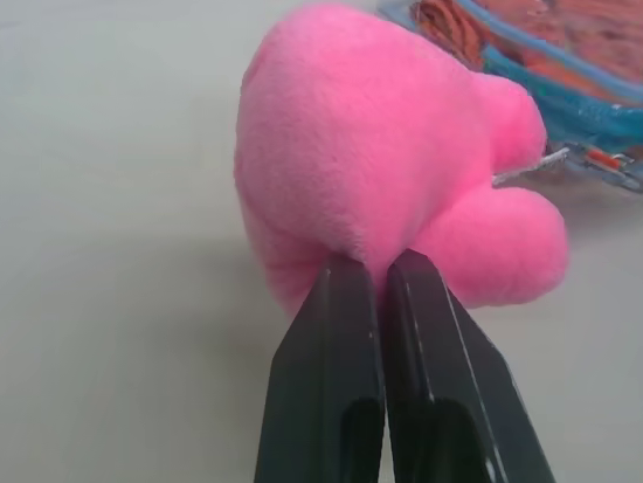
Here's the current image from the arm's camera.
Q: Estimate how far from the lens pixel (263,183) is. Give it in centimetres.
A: 9.1 cm
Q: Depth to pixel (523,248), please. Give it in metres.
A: 0.100 m
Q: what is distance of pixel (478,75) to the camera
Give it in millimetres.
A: 126 mm
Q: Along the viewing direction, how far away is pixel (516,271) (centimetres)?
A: 10.1 cm
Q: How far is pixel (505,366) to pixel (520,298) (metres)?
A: 0.049 m
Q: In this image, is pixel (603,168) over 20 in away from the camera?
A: no
